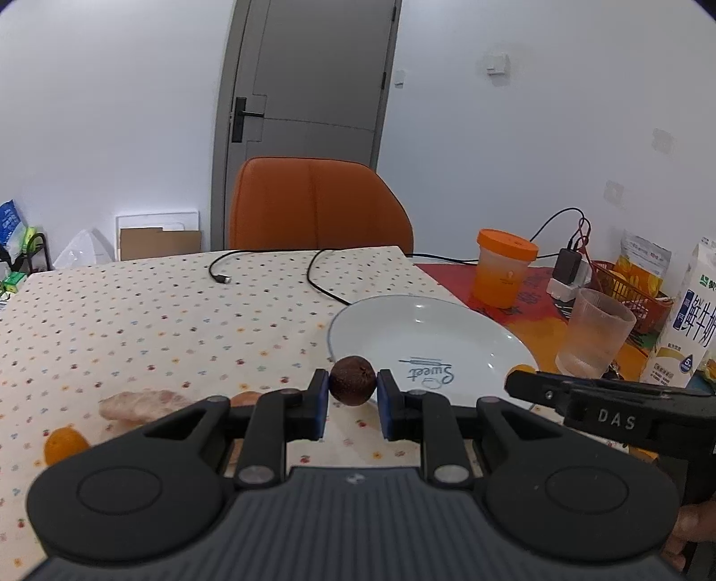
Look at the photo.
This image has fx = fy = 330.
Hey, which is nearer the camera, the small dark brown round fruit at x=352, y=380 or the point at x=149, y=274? small dark brown round fruit at x=352, y=380
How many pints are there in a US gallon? There are 8 pints in a US gallon.
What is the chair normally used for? Sitting on
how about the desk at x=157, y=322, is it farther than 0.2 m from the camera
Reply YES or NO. YES
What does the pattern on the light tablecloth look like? It is covered in small scattered coloured spots on a pale background.
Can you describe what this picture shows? A black gripper holds a small dark brown round object over a table with a spotted cloth, where there are a white plate, some food items, a cup and a carton, with an orange-brown chair and a grey door behind.
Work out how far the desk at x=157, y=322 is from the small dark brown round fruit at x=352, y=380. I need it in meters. 0.290
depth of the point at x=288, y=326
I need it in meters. 0.359
